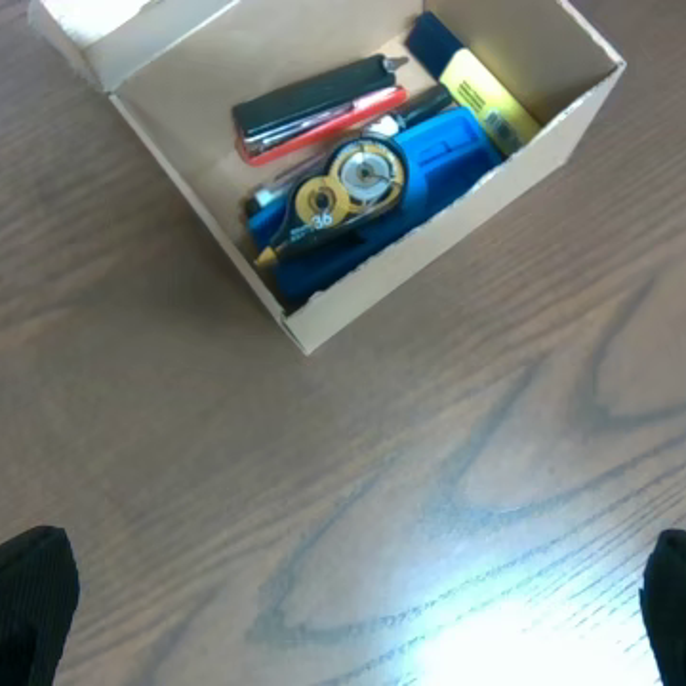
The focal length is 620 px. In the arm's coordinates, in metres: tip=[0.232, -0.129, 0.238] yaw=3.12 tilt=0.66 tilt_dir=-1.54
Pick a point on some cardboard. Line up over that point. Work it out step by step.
Cardboard: pixel (181, 58)
Where the gripper would land: (366, 497)
Offset right in the image ≈ -0.088 m
Offset up in the image ≈ 0.206 m
Image right, in the arm's axes = (cos(yaw), sin(yaw)) = (cos(3.12), sin(3.12)) = (-1.000, 0.022)
Image up, in the arm's axes = (-sin(yaw), cos(yaw)) = (-0.022, -1.000)
Move = offset right * image right + offset up * image up = -0.088 * (-1.000, 0.022) + 0.206 * (-0.022, -1.000) = (0.083, -0.208) m
Target = tip + move = (0.232, -0.129) + (0.083, -0.208) = (0.315, -0.337) m
Distance to move = sqrt(0.083^2 + (-0.208)^2) = 0.224 m
Lined up before the move (within 0.02 m)? 0.224 >= 0.02, so no
